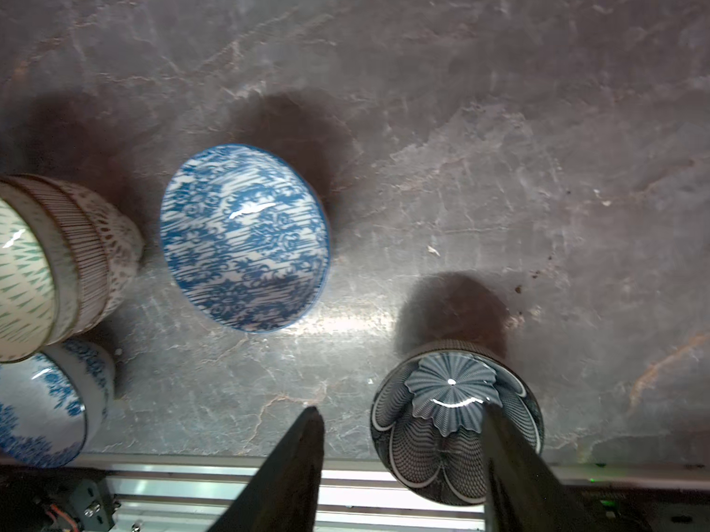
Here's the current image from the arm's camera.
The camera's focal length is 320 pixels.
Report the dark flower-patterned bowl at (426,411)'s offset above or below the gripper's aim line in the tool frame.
Go 0.142 m down.
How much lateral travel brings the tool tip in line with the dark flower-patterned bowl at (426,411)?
0.022 m right, more or less.
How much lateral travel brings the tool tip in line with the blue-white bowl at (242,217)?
0.124 m left, more or less.
